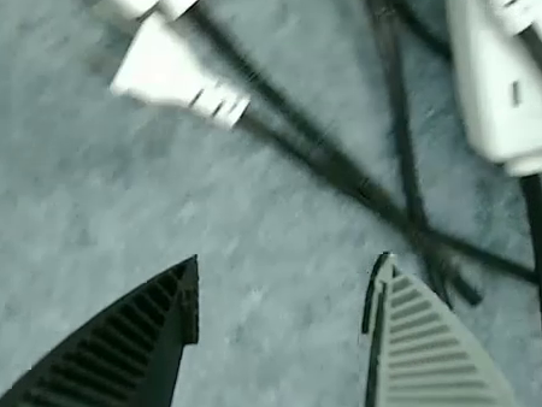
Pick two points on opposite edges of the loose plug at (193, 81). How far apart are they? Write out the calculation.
True span ≈ 4.0 cm
Opposite edges: (128, 49), (246, 108)
Apparent span = √((246 - 128)² + (108 - 49)²) = 132 px
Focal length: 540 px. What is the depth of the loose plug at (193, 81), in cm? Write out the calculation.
Distance from the camera = focal length · true span / apparent span = 540 · 4.0 / 132 = 16.4 cm
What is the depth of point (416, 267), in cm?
18.5
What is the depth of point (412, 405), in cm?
8.3
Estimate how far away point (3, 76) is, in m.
0.171
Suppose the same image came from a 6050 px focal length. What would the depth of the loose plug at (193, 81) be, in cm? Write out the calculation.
Distance from the camera = focal length · true span / apparent span = 6050 · 4.0 / 132 = 183.3 cm
